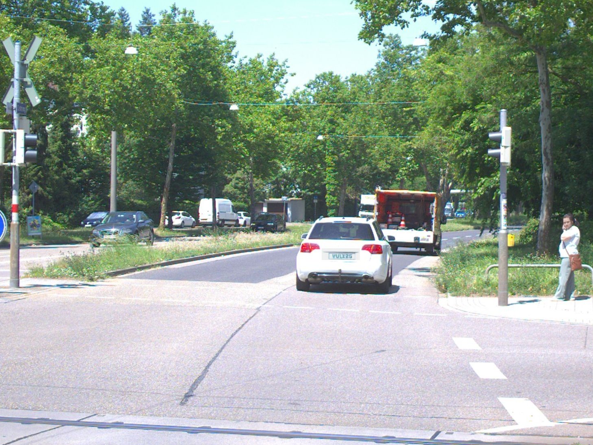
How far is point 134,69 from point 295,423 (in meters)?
57.7

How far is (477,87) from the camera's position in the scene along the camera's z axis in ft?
145

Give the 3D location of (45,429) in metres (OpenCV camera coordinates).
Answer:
(-1.73, 1.42, 9.64)

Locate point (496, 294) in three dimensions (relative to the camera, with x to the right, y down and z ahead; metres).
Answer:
(3.61, 1.30, 25.14)

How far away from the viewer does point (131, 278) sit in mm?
28209

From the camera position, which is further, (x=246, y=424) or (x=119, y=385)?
(x=119, y=385)

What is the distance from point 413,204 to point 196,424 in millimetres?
43695

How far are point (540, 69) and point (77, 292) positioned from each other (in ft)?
81.8

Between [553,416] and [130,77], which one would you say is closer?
[553,416]

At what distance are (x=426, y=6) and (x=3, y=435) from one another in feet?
98.4

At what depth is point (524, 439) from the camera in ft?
31.1

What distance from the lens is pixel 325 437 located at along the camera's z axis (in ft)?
31.0

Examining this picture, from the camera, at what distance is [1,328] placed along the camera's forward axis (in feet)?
55.2

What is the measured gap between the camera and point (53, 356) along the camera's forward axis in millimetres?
13945

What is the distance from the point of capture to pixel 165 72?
66.1 m

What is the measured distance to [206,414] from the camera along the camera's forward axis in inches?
413

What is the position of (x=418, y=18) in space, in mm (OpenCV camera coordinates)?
(3057, -5075, 34880)

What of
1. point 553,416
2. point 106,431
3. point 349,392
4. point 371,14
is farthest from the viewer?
point 371,14

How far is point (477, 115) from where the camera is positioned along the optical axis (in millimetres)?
48411

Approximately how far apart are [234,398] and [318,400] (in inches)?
26.7

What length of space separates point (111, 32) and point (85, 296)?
46.9m

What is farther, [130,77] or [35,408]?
[130,77]

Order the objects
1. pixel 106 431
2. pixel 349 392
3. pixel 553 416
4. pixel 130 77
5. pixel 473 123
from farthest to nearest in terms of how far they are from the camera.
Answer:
pixel 130 77
pixel 473 123
pixel 349 392
pixel 553 416
pixel 106 431
